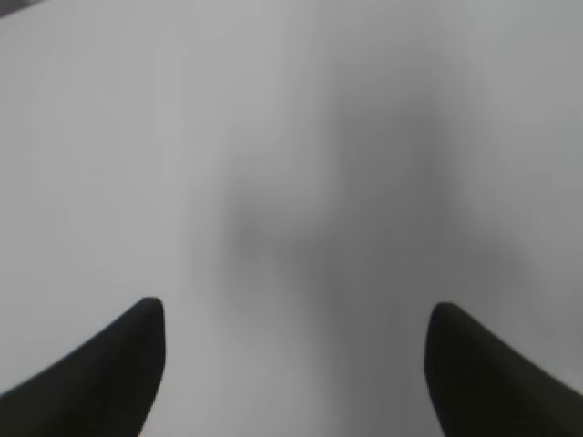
Checking: how far is pixel (227, 73) from pixel (441, 75)? Give it in centimetres. Write numbers in words.
eleven centimetres
What's the z-distance of pixel (227, 73) from the camera? Give it in centimetres. Write numbers in words.
twenty-four centimetres
I want to know how far pixel (78, 149) is from pixel (361, 199). Give it in centimetres. Write numbers in words.
seventeen centimetres
Camera-to-pixel (441, 75) range? Give it in centimetres. Write numbers in words.
twenty centimetres
What depth does the camera see pixel (78, 149) at? Give it in centimetres. Write numbers in words.
twenty-seven centimetres
depth check: pixel (60, 274) vs pixel (361, 199), which is farther
pixel (60, 274)
